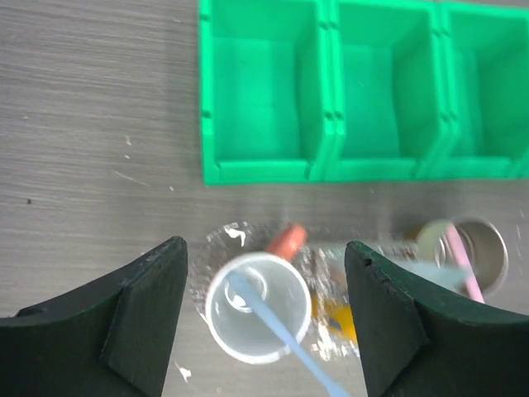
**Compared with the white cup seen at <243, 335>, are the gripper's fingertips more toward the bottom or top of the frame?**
top

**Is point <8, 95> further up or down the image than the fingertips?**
up

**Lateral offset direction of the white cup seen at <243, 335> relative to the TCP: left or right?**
left

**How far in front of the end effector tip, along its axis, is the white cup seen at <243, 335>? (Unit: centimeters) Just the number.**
1.9

